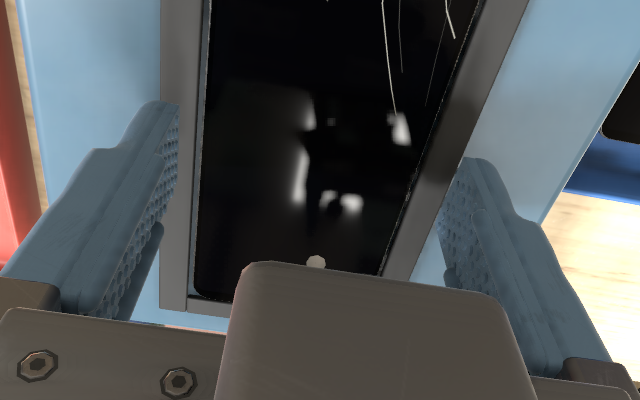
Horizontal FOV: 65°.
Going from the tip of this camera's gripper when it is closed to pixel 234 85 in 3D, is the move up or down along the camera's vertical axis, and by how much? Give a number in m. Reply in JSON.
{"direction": "up", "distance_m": 0.025}

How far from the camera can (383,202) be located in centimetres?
18.0

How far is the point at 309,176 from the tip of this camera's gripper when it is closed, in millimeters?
16

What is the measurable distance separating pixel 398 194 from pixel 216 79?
73mm

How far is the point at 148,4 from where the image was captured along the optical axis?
14.5 cm

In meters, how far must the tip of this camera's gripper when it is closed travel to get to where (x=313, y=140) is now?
0.01

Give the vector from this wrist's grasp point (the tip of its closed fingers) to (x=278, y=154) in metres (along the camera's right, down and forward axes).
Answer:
(-0.013, -0.005, 0.011)

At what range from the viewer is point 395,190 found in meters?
0.18

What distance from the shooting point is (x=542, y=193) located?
183 mm

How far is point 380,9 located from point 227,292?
12.7 centimetres

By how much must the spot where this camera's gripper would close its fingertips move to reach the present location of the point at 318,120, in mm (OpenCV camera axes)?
(0, -16, 3)

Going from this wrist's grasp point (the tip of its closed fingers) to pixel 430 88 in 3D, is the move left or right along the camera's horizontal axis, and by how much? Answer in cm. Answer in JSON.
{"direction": "right", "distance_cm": 3.5}

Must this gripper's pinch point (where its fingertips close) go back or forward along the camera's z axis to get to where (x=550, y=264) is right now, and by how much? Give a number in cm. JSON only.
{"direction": "back", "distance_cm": 4.0}

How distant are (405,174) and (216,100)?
68mm

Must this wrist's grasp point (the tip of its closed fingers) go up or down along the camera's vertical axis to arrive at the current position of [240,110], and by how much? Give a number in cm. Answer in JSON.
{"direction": "up", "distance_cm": 1.8}

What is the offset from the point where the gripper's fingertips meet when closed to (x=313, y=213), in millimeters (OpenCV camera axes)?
(-2, 15, 25)

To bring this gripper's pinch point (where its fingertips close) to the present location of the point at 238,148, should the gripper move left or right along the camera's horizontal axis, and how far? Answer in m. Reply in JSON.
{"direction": "left", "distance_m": 0.026}

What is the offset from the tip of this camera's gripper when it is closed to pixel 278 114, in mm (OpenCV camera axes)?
(-12, -17, 2)

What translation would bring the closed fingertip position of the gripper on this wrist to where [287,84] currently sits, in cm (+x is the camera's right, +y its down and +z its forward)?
(-0.9, -2.5, -0.4)

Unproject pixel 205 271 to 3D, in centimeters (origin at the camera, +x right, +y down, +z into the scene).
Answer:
(-4.6, 2.9, 20.1)
